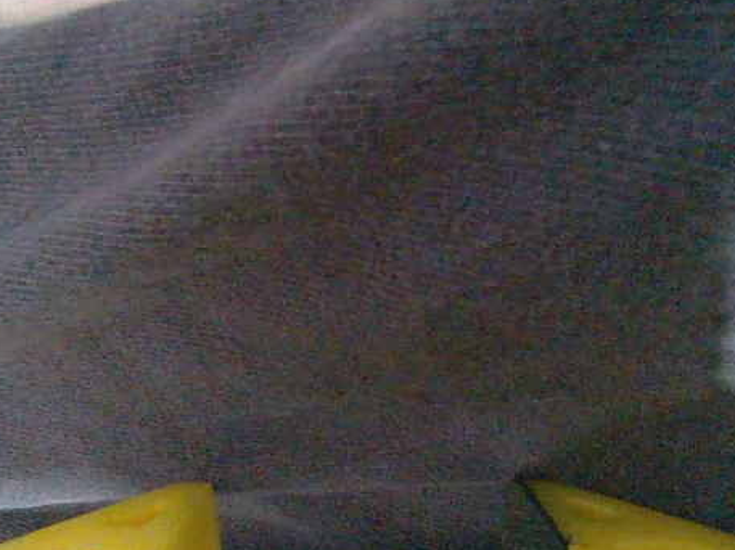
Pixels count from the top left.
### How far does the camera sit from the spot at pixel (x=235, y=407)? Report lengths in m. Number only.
0.089

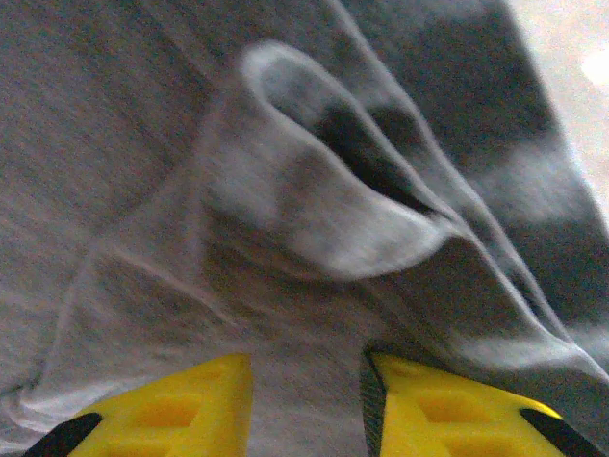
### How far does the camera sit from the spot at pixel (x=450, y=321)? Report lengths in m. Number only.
0.070

